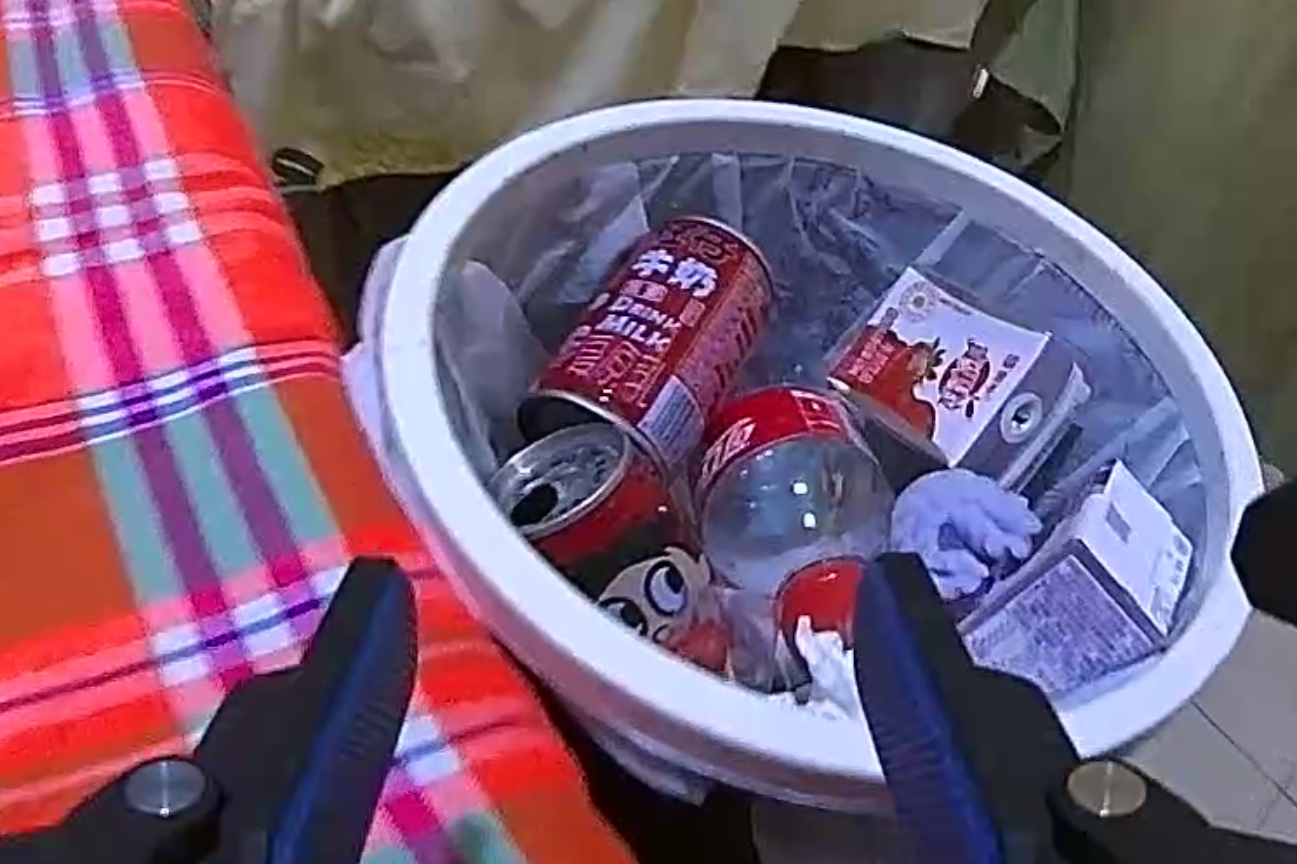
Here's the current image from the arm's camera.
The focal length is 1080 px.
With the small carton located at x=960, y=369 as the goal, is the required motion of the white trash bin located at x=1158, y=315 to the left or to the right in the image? Left
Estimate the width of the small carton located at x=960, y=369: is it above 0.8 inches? Yep
